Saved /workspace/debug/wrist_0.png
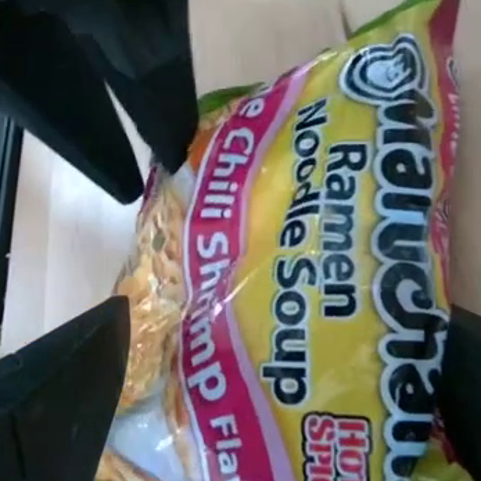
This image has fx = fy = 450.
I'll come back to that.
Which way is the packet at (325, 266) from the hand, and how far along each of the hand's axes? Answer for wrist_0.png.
right by 0.8 cm / up by 2.1 cm / back by 1.8 cm
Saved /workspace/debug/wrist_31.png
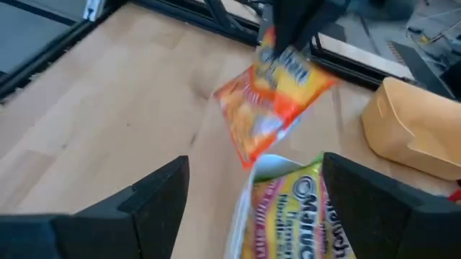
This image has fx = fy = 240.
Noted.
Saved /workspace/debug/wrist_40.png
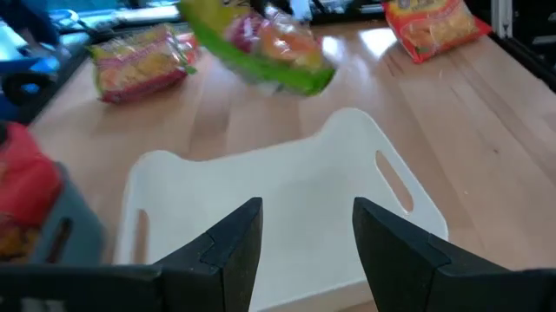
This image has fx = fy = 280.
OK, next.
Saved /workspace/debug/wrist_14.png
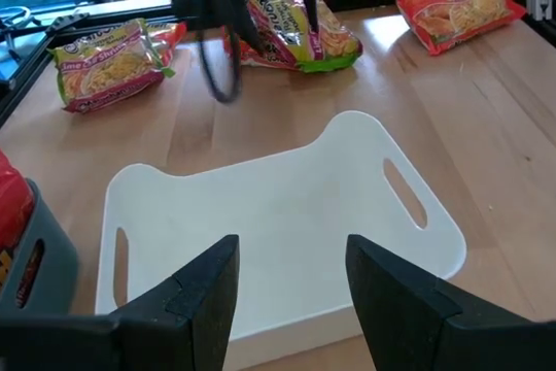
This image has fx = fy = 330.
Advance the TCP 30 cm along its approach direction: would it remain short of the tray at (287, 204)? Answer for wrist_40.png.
no
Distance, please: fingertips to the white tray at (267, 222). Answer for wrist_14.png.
18.2 cm
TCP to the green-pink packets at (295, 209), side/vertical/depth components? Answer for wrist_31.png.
right by 4.3 cm / down by 7.4 cm / forward by 6.1 cm
